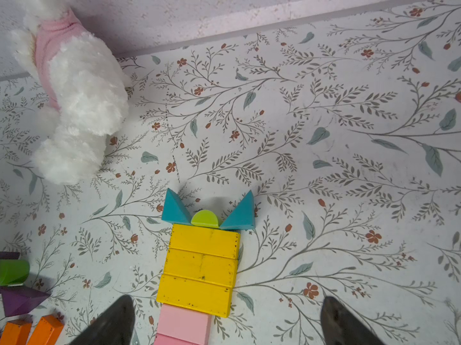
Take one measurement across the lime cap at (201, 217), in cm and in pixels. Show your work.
Actual span ≈ 3.3 cm
Edge pixels: (192, 217), (218, 219)
Span in the image = √((218 - 192)² + (219 - 217)²) = 26 px
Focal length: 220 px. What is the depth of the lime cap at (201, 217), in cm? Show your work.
Depth = focal length × actual span / span in the image = 220 × 3.3 / 26 = 27.9 cm
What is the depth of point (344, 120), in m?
0.292
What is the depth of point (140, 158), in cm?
35.1
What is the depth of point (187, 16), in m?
0.409
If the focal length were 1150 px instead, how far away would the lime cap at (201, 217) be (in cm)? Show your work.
Depth = focal length × actual span / span in the image = 1150 × 3.3 / 26 = 146.0 cm
